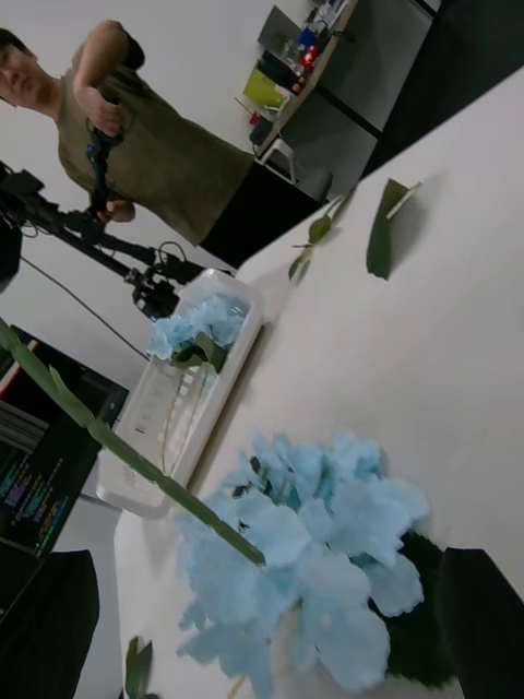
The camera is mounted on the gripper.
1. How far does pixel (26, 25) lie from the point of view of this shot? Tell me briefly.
1.98 meters or so.
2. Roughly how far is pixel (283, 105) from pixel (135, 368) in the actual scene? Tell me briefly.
roughly 1.56 meters
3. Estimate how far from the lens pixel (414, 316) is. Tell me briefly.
About 0.34 meters.
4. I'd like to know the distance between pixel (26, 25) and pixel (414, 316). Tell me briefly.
Straight line: 2.52 meters.
